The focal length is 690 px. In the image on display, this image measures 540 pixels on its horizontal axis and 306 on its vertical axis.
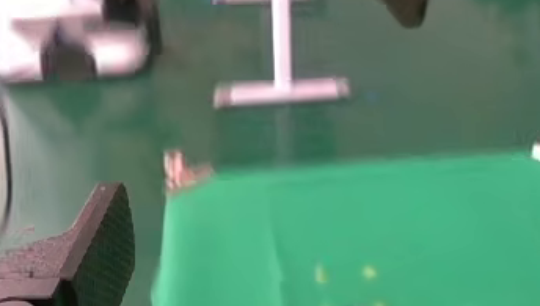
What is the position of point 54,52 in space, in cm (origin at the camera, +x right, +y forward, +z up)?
(-41.2, 133.6, 19.2)

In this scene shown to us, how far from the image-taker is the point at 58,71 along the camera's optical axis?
1.345 m

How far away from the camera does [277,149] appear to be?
1.076m

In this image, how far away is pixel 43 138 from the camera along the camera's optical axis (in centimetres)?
112.1

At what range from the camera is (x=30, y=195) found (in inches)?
38.90

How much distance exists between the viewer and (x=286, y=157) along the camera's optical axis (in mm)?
1058

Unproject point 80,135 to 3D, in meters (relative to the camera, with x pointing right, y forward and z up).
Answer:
(-0.305, 1.125, 0.028)

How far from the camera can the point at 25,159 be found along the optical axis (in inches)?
42.05

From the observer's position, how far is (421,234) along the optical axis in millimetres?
666

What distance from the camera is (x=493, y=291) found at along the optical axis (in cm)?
59.9

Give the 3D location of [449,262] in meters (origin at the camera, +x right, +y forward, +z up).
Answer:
(0.168, 0.631, -0.103)

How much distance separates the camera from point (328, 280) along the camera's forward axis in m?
0.618
